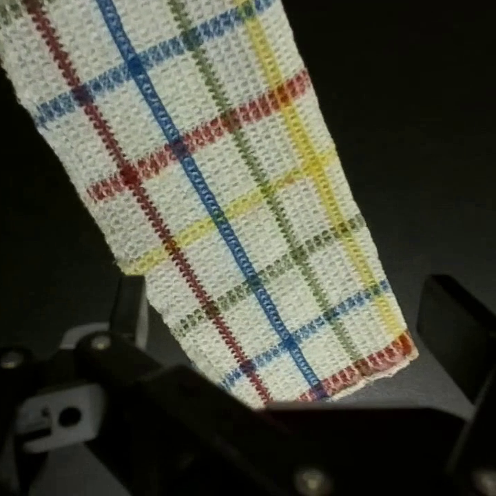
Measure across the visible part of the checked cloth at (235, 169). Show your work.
Physical size ≈ 12.8 cm
Endpoints: (97, 224), (328, 134)
Apparent size = √((328 − 97)² + (224 − 134)²) = 248 px
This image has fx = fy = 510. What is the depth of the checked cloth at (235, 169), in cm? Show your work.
Distance = focal length × physical size / apparent size = 510 × 12.8 / 248 = 26.3 cm
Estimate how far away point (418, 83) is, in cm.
27.0
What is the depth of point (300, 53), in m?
0.254
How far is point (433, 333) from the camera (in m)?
0.152
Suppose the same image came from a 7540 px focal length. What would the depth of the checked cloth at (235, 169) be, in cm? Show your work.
Distance = focal length × physical size / apparent size = 7540 × 12.8 / 248 = 389.2 cm
